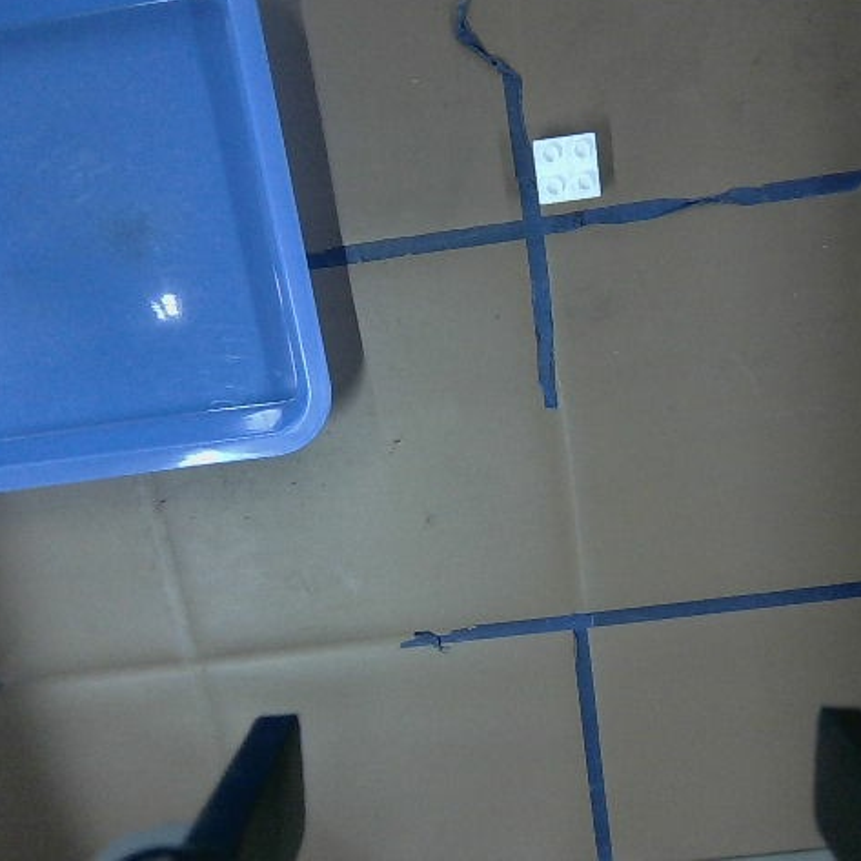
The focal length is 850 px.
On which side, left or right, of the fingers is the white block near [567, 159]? Right
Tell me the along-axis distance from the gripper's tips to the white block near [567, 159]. ~29.1 cm
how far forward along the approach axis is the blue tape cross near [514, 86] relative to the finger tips ~30.6 cm
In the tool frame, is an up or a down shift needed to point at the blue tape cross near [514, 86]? Up
